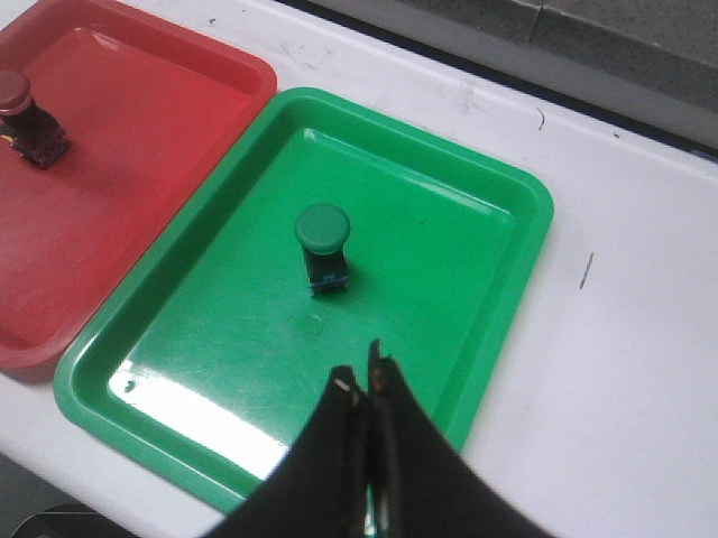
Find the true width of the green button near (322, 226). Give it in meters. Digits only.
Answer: 0.036
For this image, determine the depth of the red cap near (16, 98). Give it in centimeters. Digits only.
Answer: 41.5
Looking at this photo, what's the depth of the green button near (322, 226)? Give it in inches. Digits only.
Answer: 14.6
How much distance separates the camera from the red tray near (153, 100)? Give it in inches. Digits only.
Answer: 20.4
